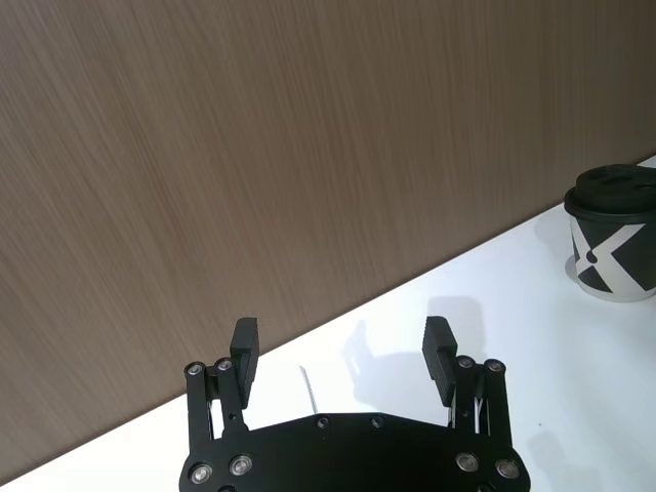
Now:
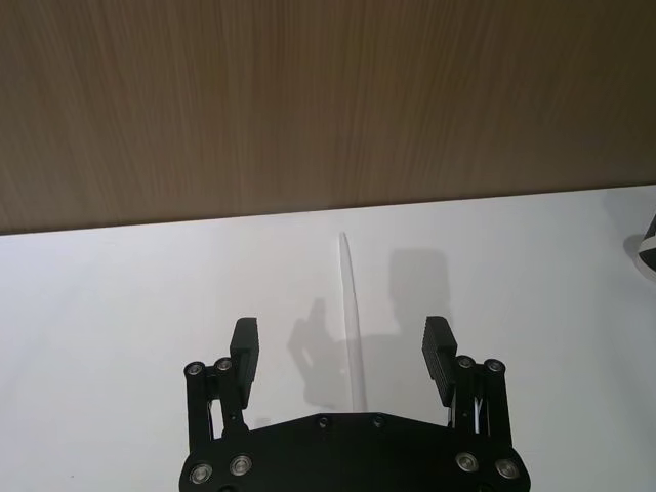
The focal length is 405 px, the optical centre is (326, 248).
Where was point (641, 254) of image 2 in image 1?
[580, 276]
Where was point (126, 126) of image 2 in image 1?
[66, 351]
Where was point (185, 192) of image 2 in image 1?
[142, 384]
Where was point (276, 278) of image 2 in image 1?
hidden
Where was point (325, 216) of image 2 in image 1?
[283, 353]
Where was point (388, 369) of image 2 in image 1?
out of view
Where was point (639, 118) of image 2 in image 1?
[527, 152]
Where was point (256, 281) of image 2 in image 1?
hidden
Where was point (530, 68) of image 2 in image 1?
[408, 156]
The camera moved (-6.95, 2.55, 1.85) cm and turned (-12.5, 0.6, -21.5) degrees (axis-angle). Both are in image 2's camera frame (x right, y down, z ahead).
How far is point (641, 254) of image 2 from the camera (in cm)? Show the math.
Match in image 1: (580, 276)
Lens distortion: small
Corrected for the turn = (580, 276) rotated by (12.5, -0.6, 21.5) degrees = (559, 278)
Parallax in x = 559 − 641 = -82 px
Pixels from centre = 559 − 326 = 233 px
Depth = (focal length × move right − pixels from centre × move ahead) ÷ parallax = (405 × (-6.95) − 233 × 1.85) ÷ (-82) = (-2814.75 − 431.05) ÷ (-82) = -3245.8 ÷ (-82) = 39.6 cm
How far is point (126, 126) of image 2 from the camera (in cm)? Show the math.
Match in image 1: (66, 351)
Lens distortion: small
Corrected for the turn = (66, 351) rotated by (12.5, -0.6, 21.5) degrees = (58, 161)
Parallax in x = 58 − 126 = -68 px
Pixels from centre = 58 − 326 = -268 px
Depth = (focal length × move right − pixels from centre × move ahead) ÷ parallax = (405 × (-6.95) − (-268) × 1.85) ÷ (-68) = (-2814.75 − (-495.8)) ÷ (-68) = -2318.95 ÷ (-68) = 34.1 cm
